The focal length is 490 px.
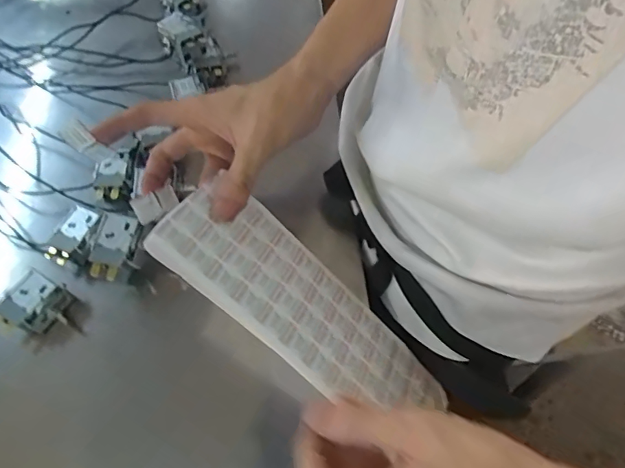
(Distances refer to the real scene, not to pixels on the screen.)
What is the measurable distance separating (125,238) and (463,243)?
0.27 meters

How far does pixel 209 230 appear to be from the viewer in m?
0.35

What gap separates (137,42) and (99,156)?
0.26m

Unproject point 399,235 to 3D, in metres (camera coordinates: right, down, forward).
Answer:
(0.070, 0.001, 0.394)

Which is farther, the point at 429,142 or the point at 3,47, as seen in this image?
the point at 3,47

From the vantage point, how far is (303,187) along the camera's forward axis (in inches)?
21.98

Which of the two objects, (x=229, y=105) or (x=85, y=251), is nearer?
(x=229, y=105)

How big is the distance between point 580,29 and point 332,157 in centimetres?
36.3

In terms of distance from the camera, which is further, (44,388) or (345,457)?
(44,388)

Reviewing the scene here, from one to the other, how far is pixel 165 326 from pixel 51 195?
0.532 ft

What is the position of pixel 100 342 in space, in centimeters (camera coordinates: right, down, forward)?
(-17.8, 9.1, 40.8)

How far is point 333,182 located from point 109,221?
0.20 meters

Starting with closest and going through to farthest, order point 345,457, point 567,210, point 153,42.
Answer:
point 567,210 < point 345,457 < point 153,42

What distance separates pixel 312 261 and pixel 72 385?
0.722ft

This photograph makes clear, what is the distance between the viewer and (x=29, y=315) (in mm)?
392

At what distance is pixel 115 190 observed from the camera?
44.9 cm

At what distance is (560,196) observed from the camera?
9.16 inches

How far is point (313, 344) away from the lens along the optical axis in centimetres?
35.8

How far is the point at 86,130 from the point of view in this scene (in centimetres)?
36.0

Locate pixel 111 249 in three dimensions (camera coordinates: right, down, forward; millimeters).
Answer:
(-163, 13, 396)

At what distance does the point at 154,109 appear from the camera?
362 mm

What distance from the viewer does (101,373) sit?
0.41 m

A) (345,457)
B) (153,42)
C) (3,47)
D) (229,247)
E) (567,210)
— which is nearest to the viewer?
(567,210)
